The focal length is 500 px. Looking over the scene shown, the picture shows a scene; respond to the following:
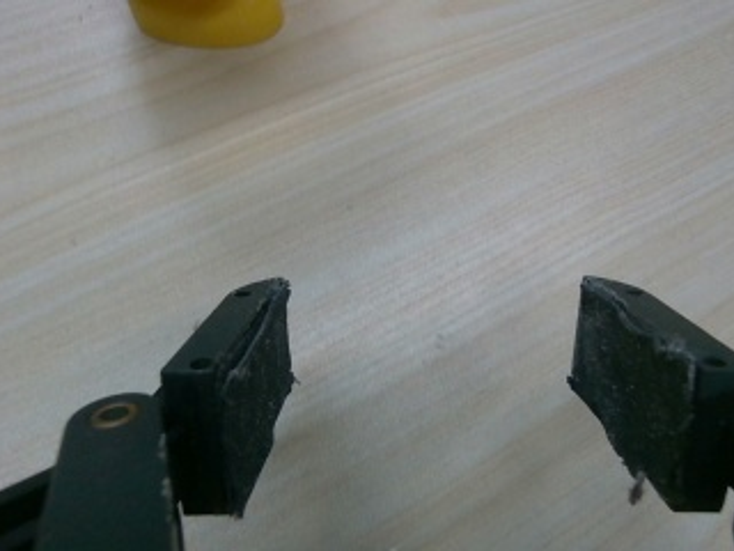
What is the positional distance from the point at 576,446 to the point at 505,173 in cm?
7.9

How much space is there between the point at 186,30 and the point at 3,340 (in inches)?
4.13

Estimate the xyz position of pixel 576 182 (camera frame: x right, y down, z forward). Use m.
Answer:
(0.064, -0.028, 0.147)

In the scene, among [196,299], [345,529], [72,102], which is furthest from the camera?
[72,102]

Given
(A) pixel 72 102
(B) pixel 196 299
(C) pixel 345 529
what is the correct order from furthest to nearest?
(A) pixel 72 102 > (B) pixel 196 299 > (C) pixel 345 529

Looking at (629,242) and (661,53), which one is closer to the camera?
(629,242)

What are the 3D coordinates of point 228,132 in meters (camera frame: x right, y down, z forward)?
(-0.042, -0.044, 0.153)

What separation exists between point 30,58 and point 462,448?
0.584 feet

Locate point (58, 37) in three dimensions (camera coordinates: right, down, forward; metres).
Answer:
(-0.103, -0.079, 0.169)

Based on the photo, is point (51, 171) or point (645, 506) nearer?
point (645, 506)

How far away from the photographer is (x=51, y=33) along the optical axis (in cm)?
17.0

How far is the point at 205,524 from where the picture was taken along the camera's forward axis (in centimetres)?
10.8

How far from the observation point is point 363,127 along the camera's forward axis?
0.508 feet

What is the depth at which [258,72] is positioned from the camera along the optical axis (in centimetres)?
16.5

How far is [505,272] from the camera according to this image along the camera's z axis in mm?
134

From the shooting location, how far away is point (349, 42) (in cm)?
17.2

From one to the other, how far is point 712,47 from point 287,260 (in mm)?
174

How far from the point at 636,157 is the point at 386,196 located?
3.20 inches

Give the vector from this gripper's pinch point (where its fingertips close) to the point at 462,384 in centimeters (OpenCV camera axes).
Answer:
(0.7, 2.0, 0.9)

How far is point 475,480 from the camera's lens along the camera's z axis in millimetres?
112

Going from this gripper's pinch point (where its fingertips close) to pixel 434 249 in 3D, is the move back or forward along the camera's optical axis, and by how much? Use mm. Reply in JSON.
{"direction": "forward", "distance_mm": 25}

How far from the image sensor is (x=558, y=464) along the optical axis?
113 mm

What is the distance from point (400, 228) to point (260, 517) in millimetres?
80

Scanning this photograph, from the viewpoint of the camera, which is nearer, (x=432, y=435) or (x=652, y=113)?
(x=432, y=435)

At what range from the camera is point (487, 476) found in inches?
4.42

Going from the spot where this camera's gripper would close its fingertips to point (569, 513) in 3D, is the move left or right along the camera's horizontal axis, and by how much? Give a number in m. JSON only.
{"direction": "right", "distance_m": 0.029}

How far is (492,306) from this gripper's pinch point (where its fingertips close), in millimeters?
25
